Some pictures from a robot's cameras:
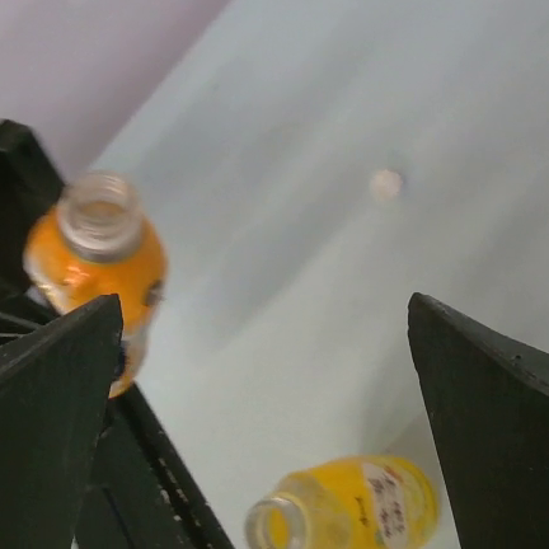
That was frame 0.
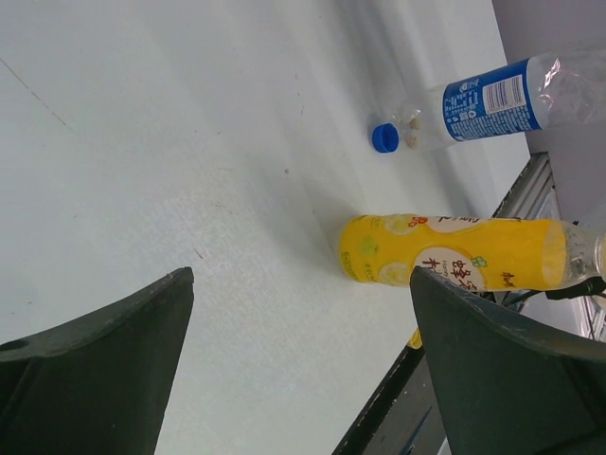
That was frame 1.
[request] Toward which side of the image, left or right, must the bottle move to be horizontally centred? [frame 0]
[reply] right
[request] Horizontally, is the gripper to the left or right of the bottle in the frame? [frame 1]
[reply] left
